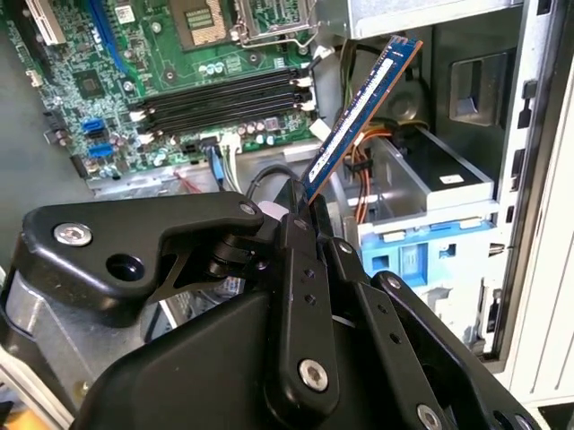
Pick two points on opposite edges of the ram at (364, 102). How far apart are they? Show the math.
Actual size: about 6.9 cm
Endpoints: (305, 189), (408, 39)
Size in pixels = sqrt((408 - 305)^2 + (189 - 39)^2) = 182 px
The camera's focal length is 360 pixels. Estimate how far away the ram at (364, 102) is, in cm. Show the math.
Distance = focal length * actual size / size in pixels = 360 * 6.9 / 182 = 13.6 cm
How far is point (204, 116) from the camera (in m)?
0.324
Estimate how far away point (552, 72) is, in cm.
17.6
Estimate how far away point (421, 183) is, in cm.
23.3
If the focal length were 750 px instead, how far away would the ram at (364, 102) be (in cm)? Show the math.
Distance = focal length * actual size / size in pixels = 750 * 6.9 / 182 = 28.4 cm
